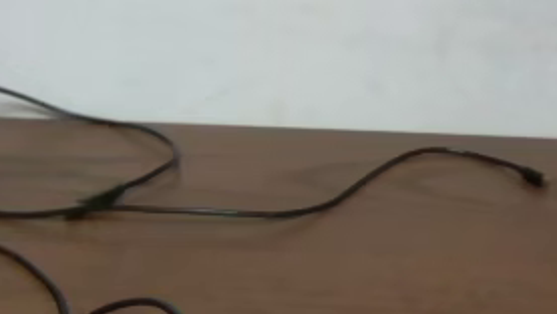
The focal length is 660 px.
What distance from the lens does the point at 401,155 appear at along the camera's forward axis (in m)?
0.570

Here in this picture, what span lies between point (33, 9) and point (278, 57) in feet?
0.701

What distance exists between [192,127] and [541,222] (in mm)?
328

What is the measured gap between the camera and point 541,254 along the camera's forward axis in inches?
16.96

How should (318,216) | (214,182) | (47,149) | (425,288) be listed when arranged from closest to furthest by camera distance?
1. (425,288)
2. (318,216)
3. (214,182)
4. (47,149)

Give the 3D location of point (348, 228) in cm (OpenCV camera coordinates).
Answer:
(5.1, 5.1, 46.7)

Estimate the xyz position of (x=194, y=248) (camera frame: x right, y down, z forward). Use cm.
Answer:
(-5.6, 6.2, 44.8)

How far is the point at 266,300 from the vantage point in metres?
0.392

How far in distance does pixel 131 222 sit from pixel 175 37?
0.200 metres

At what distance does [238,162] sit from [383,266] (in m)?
0.189

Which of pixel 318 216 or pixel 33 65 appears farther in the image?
pixel 33 65

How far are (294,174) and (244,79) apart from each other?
0.120 metres

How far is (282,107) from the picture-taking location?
625mm

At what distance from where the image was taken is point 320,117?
2.050ft

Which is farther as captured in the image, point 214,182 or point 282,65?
point 282,65

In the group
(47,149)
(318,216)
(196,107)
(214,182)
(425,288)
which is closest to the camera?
(425,288)

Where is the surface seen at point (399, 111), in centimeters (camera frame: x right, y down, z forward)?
(11.4, -4.2, 61.4)

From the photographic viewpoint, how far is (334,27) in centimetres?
59.0

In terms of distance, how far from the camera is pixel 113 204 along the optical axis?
1.656ft

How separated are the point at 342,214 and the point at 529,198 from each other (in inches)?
6.08

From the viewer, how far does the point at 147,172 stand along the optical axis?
1.802 ft

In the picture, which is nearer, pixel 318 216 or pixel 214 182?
pixel 318 216

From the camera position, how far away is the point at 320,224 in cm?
47.3
